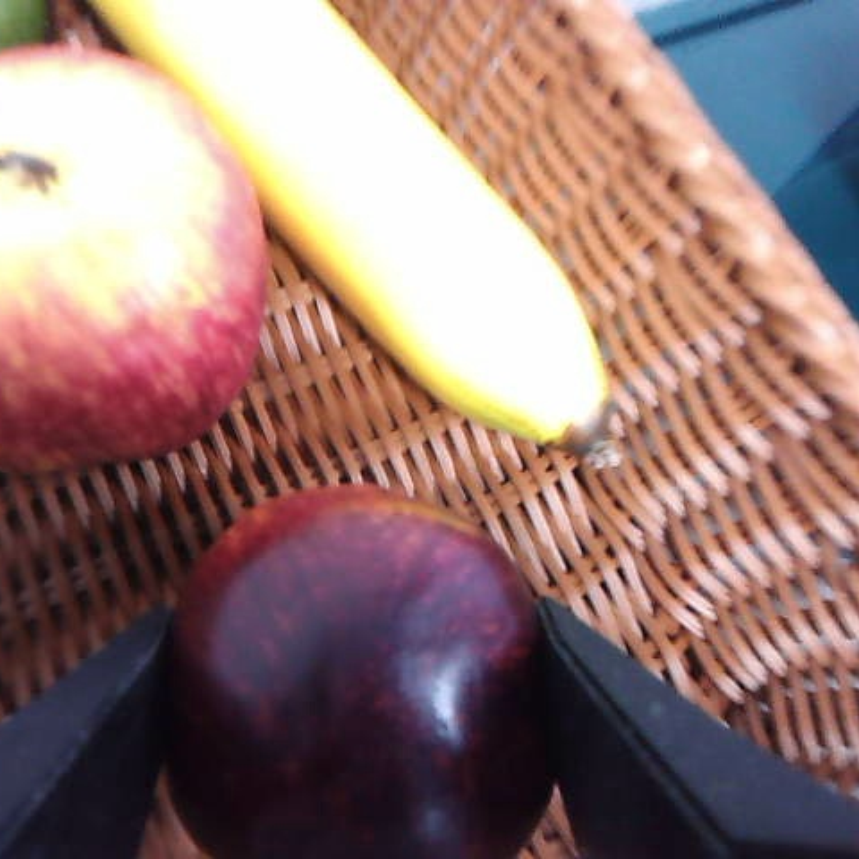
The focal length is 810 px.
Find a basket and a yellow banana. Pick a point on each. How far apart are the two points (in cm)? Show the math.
Basket: pixel (704, 358), depth: about 15.7 cm
Yellow banana: pixel (382, 215), depth: about 16.0 cm
Offset in the image plane: about 6.8 cm
Depth offset = 16.0 - 15.7 = 0.3 cm
Straight-line distance = sqrt(offset in the image plane^2 + depth offset^2) = sqrt(6.8^2 + 0.3^2) = 6.8 cm
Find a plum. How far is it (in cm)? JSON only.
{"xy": [362, 671], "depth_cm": 10.6}
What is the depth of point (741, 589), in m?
0.16
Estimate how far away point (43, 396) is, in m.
0.12
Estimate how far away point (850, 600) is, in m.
0.15
